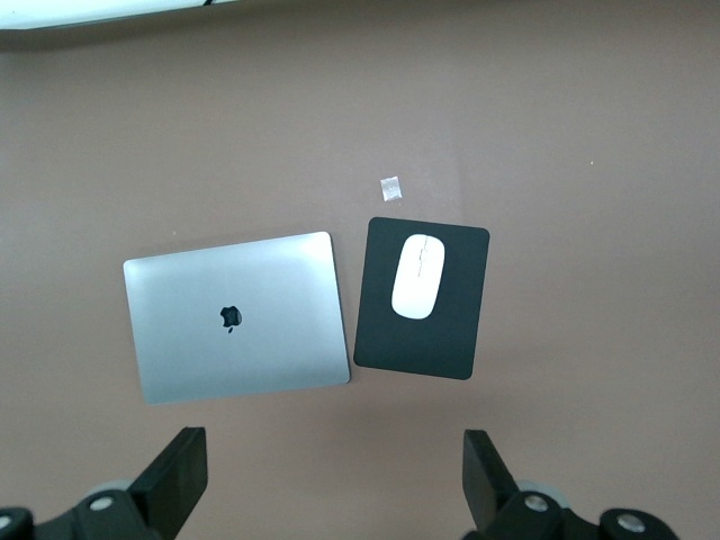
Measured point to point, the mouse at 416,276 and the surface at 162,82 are 442mm apart.
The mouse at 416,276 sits 587mm from the camera.
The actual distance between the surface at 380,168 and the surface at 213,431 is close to 443mm.
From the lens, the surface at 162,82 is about 601mm away.
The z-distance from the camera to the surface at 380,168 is 583mm.
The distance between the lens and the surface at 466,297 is 584mm.
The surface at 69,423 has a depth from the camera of 650mm.
